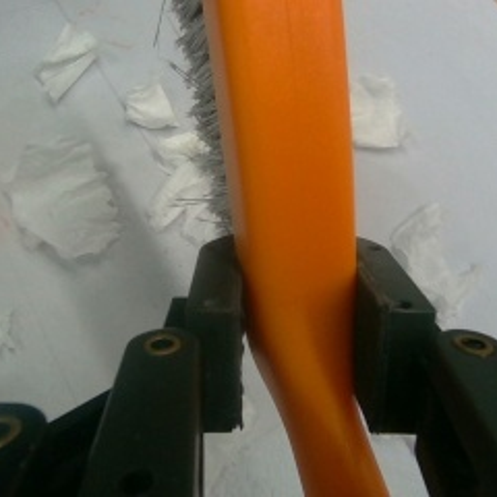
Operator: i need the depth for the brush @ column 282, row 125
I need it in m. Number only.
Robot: 0.079
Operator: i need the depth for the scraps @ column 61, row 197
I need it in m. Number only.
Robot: 0.230
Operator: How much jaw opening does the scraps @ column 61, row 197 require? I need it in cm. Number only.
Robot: 4.8
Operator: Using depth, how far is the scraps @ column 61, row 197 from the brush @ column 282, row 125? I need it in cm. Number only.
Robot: 18.2
